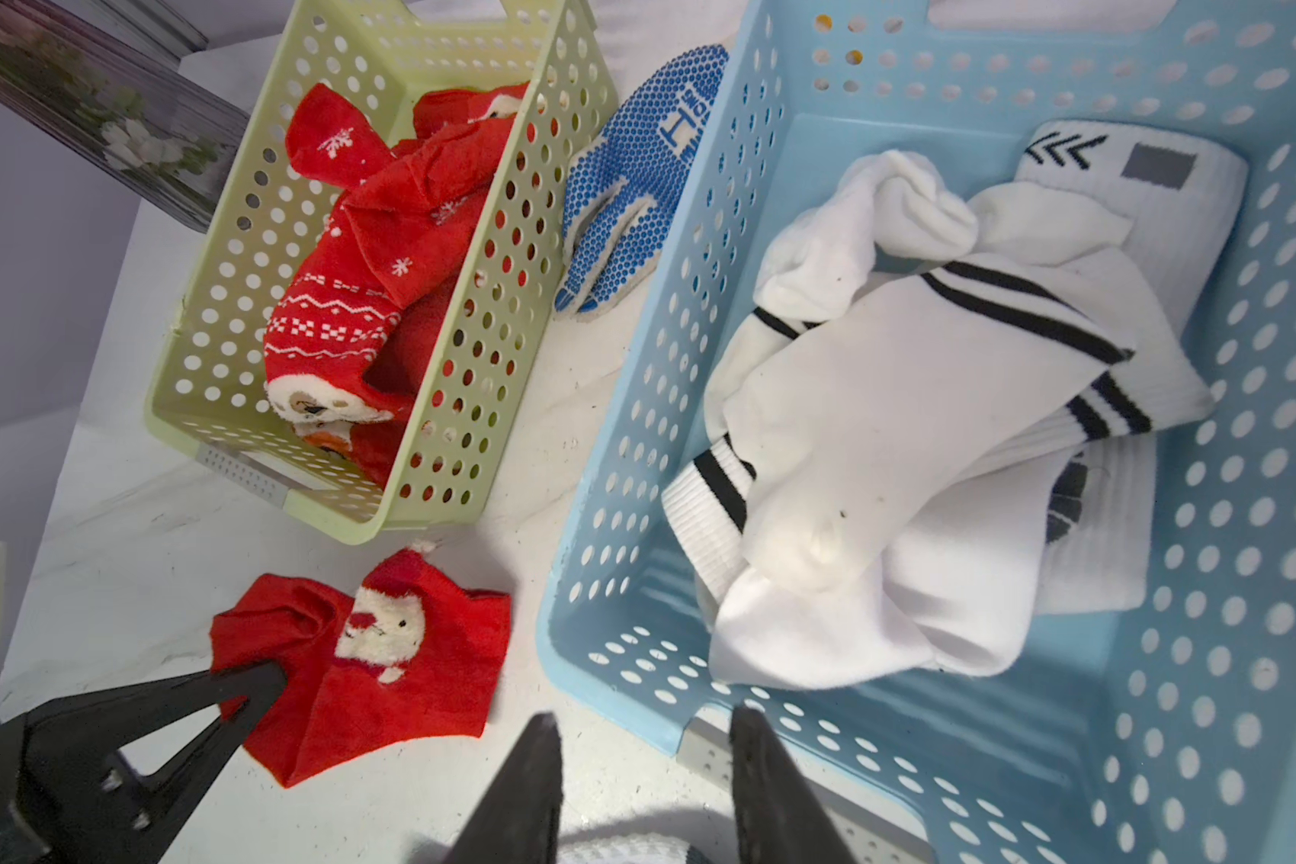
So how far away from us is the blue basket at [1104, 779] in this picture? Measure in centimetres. 18.4 centimetres.
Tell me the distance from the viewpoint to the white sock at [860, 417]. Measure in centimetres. 18.2 centimetres.
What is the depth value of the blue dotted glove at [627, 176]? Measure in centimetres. 30.7 centimetres.
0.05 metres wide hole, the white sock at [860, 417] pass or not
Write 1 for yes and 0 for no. 0
